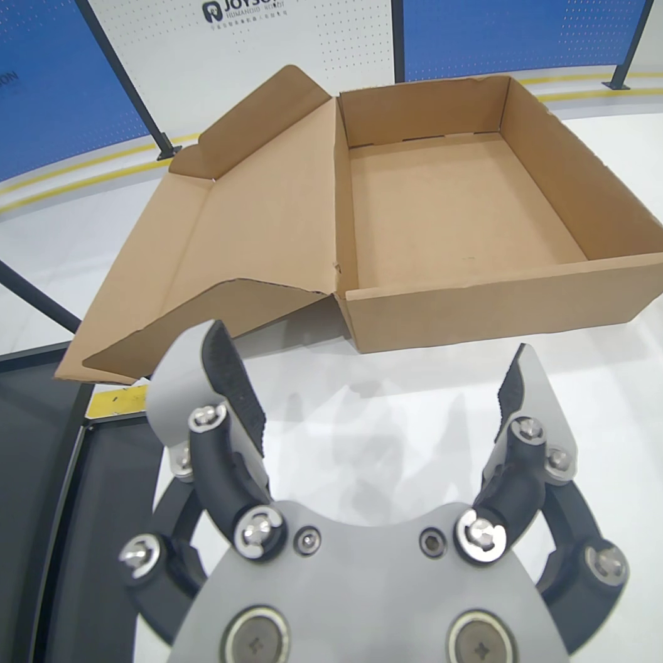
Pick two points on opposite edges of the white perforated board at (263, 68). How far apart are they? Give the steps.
True size ≈ 128.9 cm
Edges: (125, 68), (392, 68)
Apparent size = 392 - 125 = 267 px
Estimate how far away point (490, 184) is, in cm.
32.1
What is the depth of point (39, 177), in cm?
154.1
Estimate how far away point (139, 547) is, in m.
0.067
